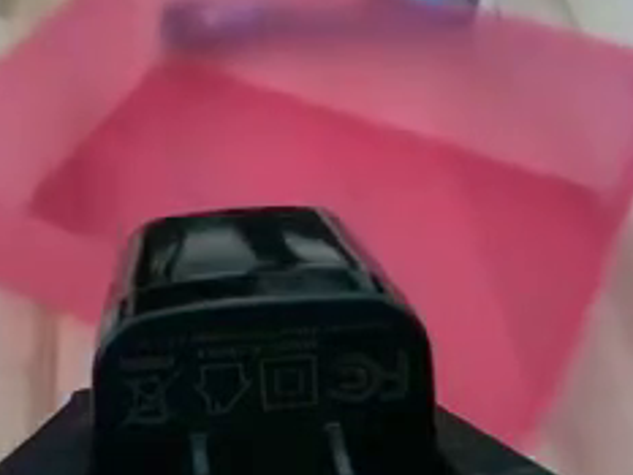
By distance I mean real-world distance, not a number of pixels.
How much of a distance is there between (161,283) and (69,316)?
0.930ft

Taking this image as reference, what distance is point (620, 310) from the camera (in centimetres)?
36.9

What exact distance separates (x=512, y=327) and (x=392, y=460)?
28.5cm

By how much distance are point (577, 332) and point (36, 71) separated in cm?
25.5

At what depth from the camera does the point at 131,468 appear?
80mm

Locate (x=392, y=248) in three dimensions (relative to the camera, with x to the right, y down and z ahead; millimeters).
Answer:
(31, 5, 386)

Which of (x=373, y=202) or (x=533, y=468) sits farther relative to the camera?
(x=373, y=202)

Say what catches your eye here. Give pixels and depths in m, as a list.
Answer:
- pink bin (332, 166): 0.420 m
- black plug (256, 403): 0.081 m

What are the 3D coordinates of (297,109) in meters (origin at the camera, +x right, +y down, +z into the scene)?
(-0.011, -0.063, 0.447)

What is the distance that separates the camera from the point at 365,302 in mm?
82

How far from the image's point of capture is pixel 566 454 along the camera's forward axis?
0.33 m

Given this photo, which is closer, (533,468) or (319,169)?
(533,468)

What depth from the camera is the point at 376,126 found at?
440mm

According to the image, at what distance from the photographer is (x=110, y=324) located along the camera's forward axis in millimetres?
82

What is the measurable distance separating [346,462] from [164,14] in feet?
1.35

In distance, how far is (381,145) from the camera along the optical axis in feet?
1.41

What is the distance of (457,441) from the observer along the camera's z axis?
9.3 cm

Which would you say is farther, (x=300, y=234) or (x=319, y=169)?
(x=319, y=169)
